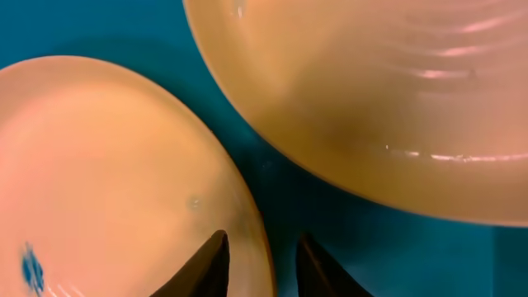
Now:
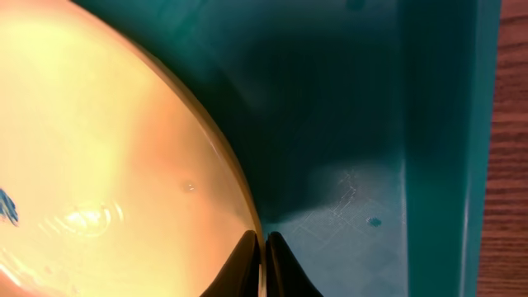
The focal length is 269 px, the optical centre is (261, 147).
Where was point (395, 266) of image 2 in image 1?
out of view
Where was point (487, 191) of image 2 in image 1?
out of view
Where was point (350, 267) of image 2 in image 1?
out of view
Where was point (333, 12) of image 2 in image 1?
[434, 248]
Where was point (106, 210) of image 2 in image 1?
out of view
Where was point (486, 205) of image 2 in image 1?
out of view
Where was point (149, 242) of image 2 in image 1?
out of view
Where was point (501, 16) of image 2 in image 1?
out of view
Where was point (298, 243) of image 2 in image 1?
out of view
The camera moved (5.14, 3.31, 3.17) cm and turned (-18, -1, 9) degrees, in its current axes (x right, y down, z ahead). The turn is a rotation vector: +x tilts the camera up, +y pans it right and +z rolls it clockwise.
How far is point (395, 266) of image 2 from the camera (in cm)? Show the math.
In image 1: out of view, so can't triangulate
Depth by eye ~ 10.3 cm
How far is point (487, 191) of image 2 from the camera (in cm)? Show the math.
In image 1: out of view, so can't triangulate
Depth by eye ~ 8.8 cm
